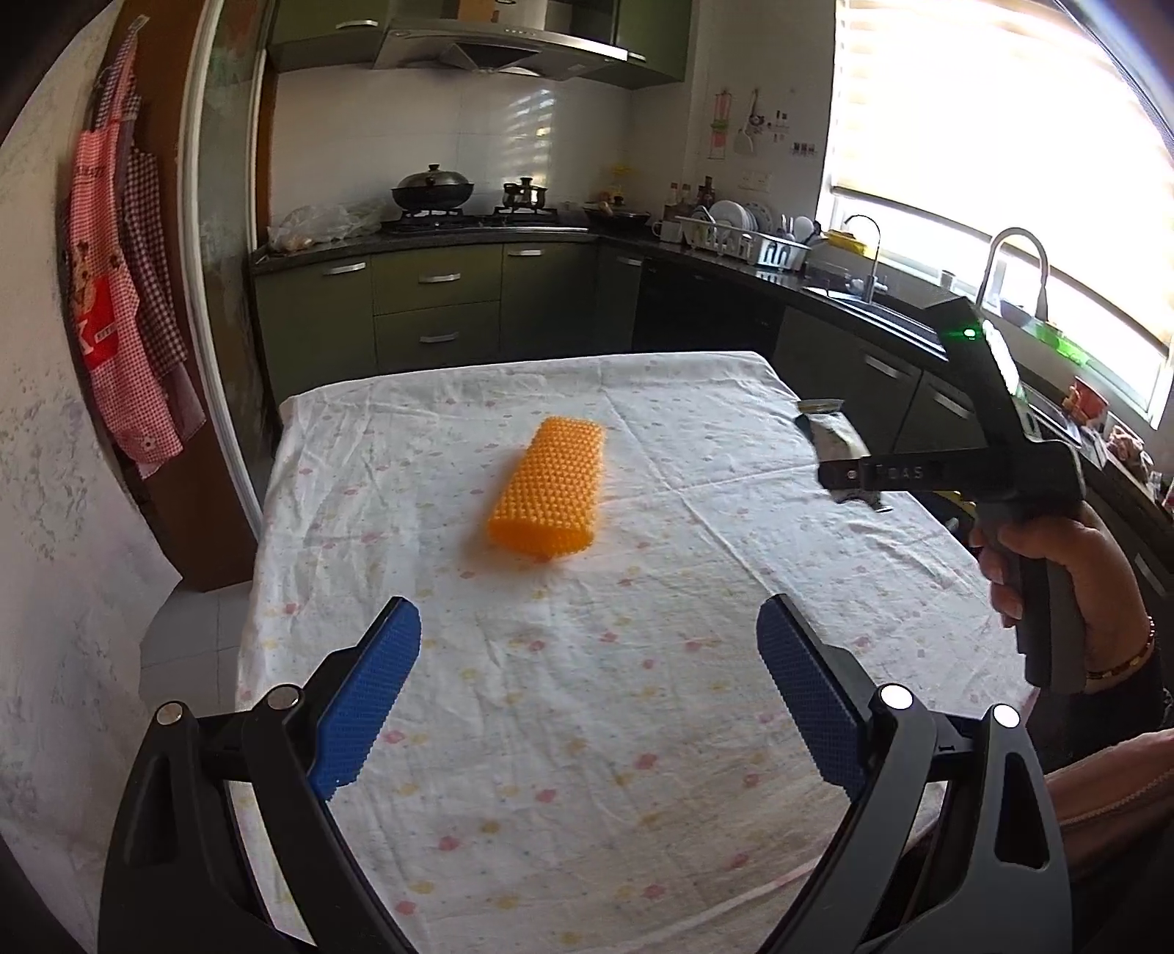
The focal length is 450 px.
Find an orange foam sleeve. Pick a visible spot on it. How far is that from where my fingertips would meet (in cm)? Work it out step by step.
Where the fingertips would meet: pixel (581, 601), depth ~ 13.1 cm
Orange foam sleeve: pixel (544, 514), depth ~ 28.0 cm
Ahead = object depth - fingertip depth = 28.0 - 13.1 = 14.9 cm
Right of the fingertips ~ -2.4 cm
Down from the fingertips ~ -1.6 cm
Distance = sqrt(ahead**2 + right**2 + down**2) = sqrt(14.9**2 + (-2.4)**2 + (-1.6)**2) = 15.2 cm
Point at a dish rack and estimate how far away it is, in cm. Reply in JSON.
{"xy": [760, 249], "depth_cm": 124.0}
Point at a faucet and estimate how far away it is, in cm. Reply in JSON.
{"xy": [870, 286], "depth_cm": 109.9}
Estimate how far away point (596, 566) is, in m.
0.286
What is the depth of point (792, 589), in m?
0.280
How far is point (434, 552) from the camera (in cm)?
28.0
